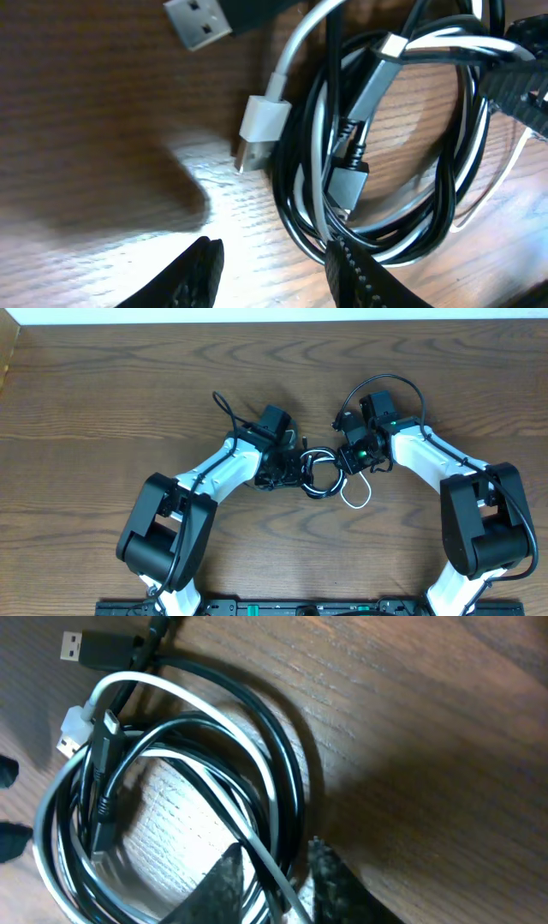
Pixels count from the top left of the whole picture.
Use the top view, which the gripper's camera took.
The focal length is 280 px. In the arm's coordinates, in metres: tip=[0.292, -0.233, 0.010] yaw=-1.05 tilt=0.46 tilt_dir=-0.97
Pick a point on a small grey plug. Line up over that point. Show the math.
Small grey plug: pixel (348, 185)
Going straight down, the gripper lands at: (251, 218)
Error right in the image ≈ 0.035 m
Error up in the image ≈ 0.016 m
Image right, in the arm's axes = (cos(yaw), sin(yaw)) = (cos(-1.05), sin(-1.05)) = (0.498, -0.867)
Image up, in the arm's axes = (-sin(yaw), cos(yaw)) = (0.867, 0.498)
Move = error right × image right + error up × image up = 0.035 × (0.498, -0.867) + 0.016 × (0.867, 0.498) = (0.031, -0.022) m
Goal = tip + move = (0.292, -0.233) + (0.031, -0.022) = (0.323, -0.255) m
Length of the move = √(0.031² + (-0.022)²) = 0.038 m
Lined up already (within 0.02 m)? 0.038 ≥ 0.02, so no
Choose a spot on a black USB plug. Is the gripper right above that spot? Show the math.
Black USB plug: pixel (199, 20)
Going straight down, the gripper lands at: (251, 218)
Error right in the image ≈ -0.014 m
Error up in the image ≈ 0.072 m
Image right, in the arm's axes = (cos(yaw), sin(yaw)) = (cos(-1.05), sin(-1.05)) = (0.498, -0.867)
Image up, in the arm's axes = (-sin(yaw), cos(yaw)) = (0.867, 0.498)
Move = error right × image right + error up × image up = -0.014 × (0.498, -0.867) + 0.072 × (0.867, 0.498) = (0.055, 0.048) m
Goal = tip + move = (0.292, -0.233) + (0.055, 0.048) = (0.347, -0.185) m
Length of the move = √(0.055² + 0.048²) = 0.073 m
Lined up (within 0.02 m)? 0.073 ≥ 0.02, so no
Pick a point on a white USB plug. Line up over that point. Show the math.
White USB plug: pixel (260, 128)
Going straight down, the gripper lands at: (251, 218)
Error right in the image ≈ 0.001 m
Error up in the image ≈ 0.041 m
Image right, in the arm's axes = (cos(yaw), sin(yaw)) = (cos(-1.05), sin(-1.05)) = (0.498, -0.867)
Image up, in the arm's axes = (-sin(yaw), cos(yaw)) = (0.867, 0.498)
Move = error right × image right + error up × image up = 0.001 × (0.498, -0.867) + 0.041 × (0.867, 0.498) = (0.036, 0.020) m
Goal = tip + move = (0.292, -0.233) + (0.036, 0.020) = (0.328, -0.213) m
Length of the move = √(0.036² + 0.020²) = 0.041 m
Lined up already (within 0.02 m)? 0.041 ≥ 0.02, so no
